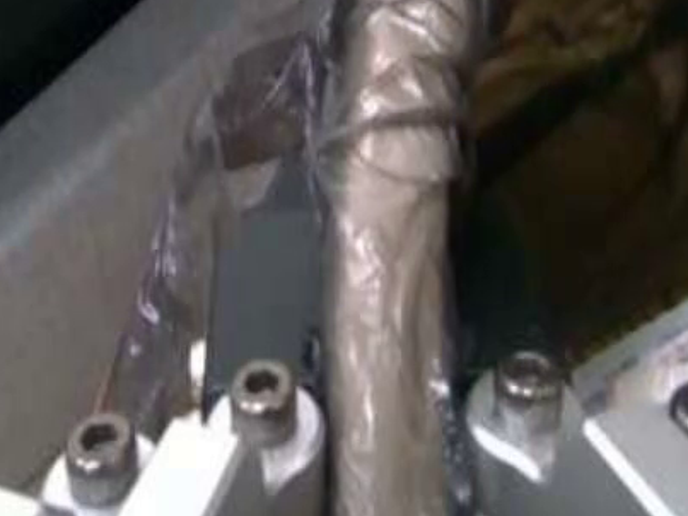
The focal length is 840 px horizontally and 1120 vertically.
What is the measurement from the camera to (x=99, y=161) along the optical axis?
431 millimetres

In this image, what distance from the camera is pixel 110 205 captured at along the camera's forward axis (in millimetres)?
450

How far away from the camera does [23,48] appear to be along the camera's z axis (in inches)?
16.83

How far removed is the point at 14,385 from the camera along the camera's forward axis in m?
0.460

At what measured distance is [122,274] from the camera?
0.485 metres

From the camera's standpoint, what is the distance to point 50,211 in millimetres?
422

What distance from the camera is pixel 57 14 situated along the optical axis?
1.416 ft

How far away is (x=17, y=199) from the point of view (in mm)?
417
